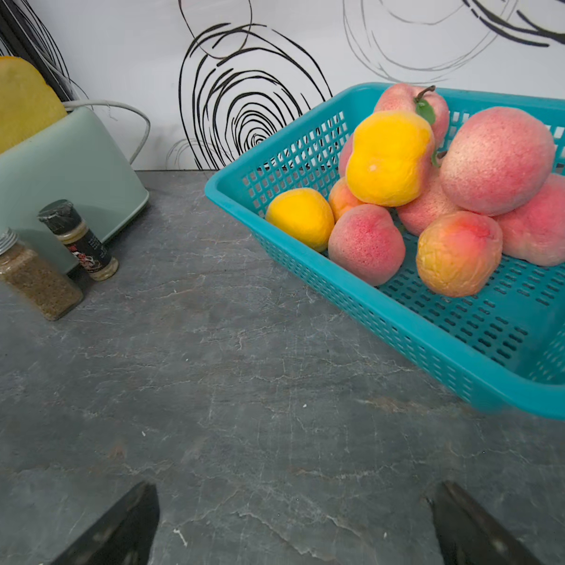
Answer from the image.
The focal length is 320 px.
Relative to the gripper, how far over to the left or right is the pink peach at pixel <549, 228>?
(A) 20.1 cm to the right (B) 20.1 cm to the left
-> A
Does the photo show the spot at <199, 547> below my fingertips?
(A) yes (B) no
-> A
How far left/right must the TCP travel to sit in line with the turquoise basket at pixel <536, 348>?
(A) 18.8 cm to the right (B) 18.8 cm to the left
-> A
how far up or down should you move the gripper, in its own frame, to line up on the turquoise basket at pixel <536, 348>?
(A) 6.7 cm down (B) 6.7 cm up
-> A
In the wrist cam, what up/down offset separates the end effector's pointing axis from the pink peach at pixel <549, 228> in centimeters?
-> 1.0 cm up
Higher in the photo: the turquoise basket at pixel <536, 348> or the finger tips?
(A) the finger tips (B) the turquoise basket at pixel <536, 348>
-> B
